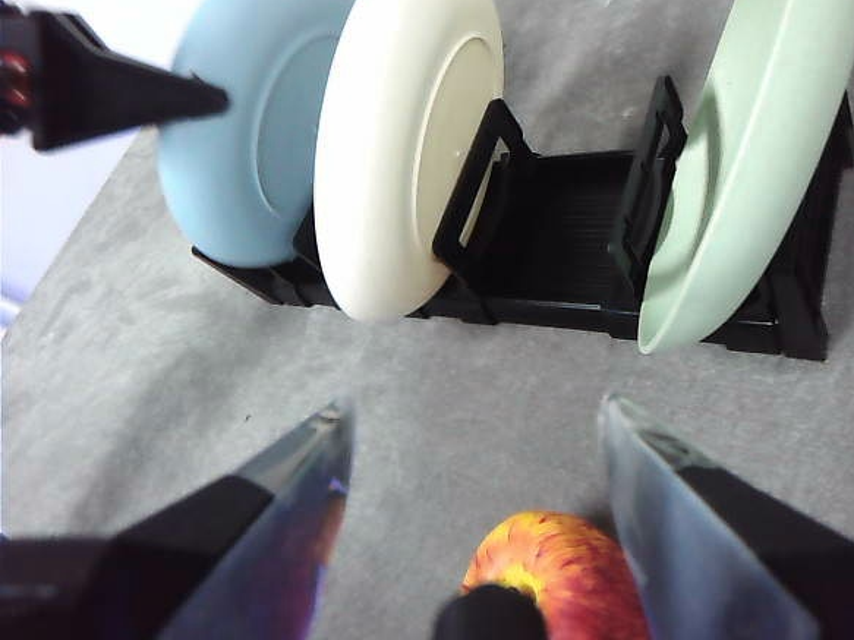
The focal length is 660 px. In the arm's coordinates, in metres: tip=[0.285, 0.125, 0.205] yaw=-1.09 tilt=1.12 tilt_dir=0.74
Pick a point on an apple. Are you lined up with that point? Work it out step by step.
Apple: pixel (564, 568)
Spot straight below the gripper: (701, 622)
Gap right in the image ≈ -0.033 m
Gap up in the image ≈ 0.008 m
Image right, in the arm's axes = (cos(yaw), sin(yaw)) = (cos(-1.09), sin(-1.09)) = (0.462, -0.887)
Image up, in the arm's axes = (-sin(yaw), cos(yaw)) = (0.887, 0.462)
Move = gap right * image right + gap up * image up = -0.033 * (0.462, -0.887) + 0.008 * (0.887, 0.462) = (-0.008, 0.033) m
Goal = tip + move = (0.285, 0.125) + (-0.008, 0.033) = (0.277, 0.158) m
Distance to move = sqrt((-0.008)^2 + 0.033^2) = 0.034 m
Lined up (within 0.02 m)? 0.034 >= 0.02, so no
